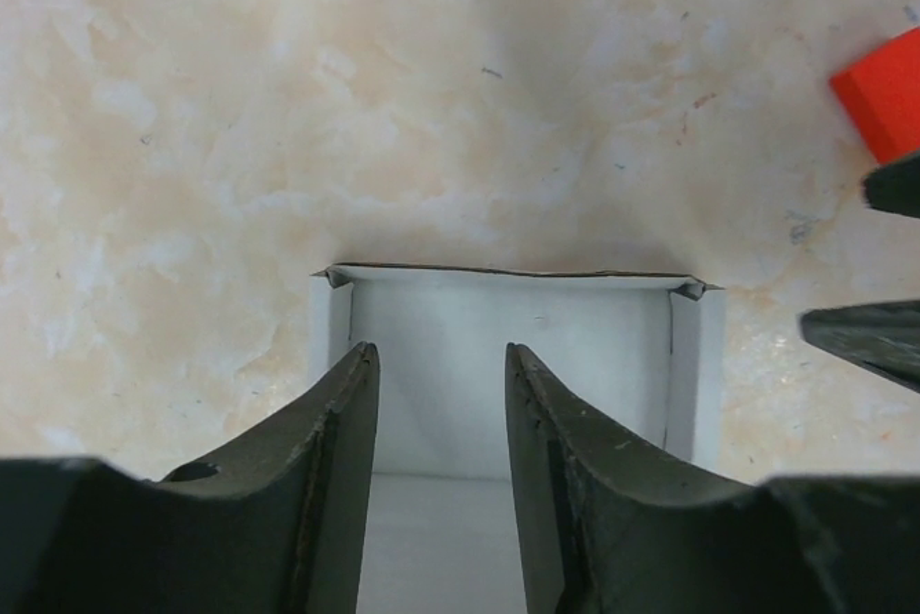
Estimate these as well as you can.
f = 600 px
The side of the image the box located at (x=622, y=330) must move toward to reach the small red block located at (x=904, y=100) is the right.
The answer for where the box located at (x=622, y=330) is vertically in the image relative to the small red block located at (x=904, y=100) is down.
